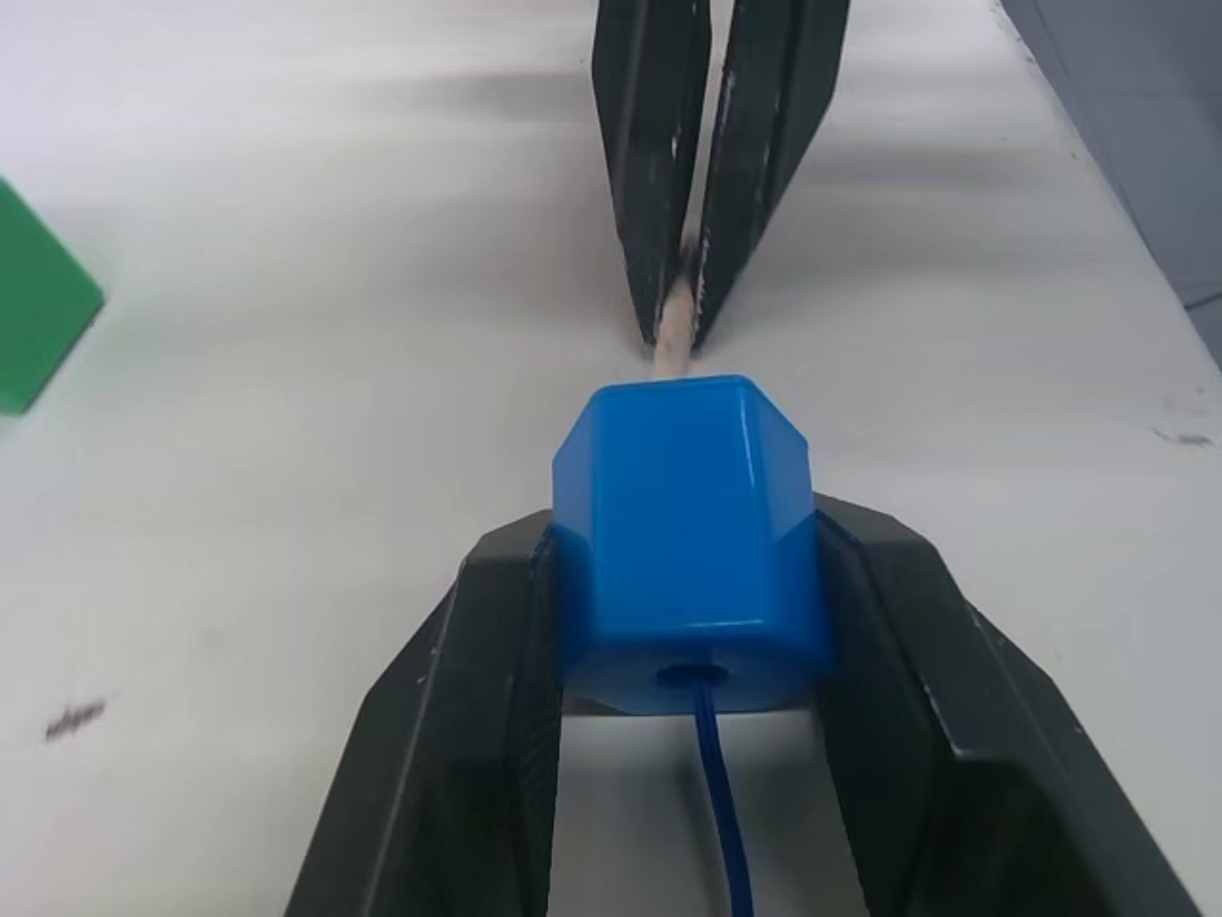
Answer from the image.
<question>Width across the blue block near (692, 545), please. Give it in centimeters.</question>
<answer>Somewhere near 2.8 cm.</answer>
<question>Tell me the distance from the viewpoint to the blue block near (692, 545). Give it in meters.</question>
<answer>Maybe 0.076 m.</answer>
